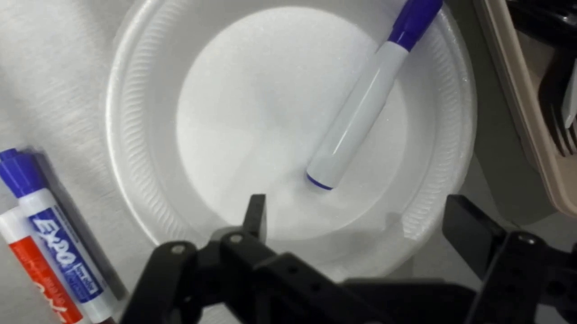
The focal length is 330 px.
By my estimate, the orange-red marker located at (38, 274) is 20.4 centimetres from the camera.
With the spot at pixel (560, 307) set to zero depth, the spot at pixel (521, 28) sits at 9.4 centimetres.
From the lens, the blue-capped marker located at (66, 251) is about 20.4 centimetres away.
The distance from the camera to the spot at pixel (98, 276) is 21.6 centimetres.
From where the picture was taken, the spot at pixel (204, 209) is about 22.0 centimetres away.
The distance between the lens and the spot at pixel (220, 65) is 20.6 centimetres.
From the viewpoint of this photo, the spot at pixel (154, 290) is 9.0 centimetres away.
